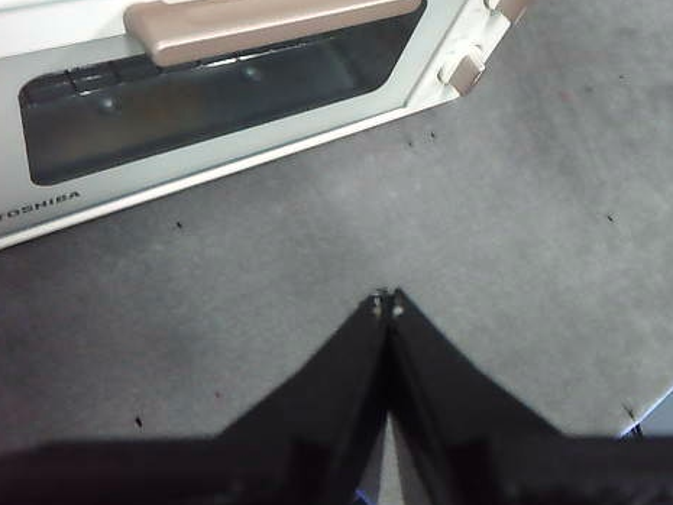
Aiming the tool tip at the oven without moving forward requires 74 millimeters left and 39 millimeters up.
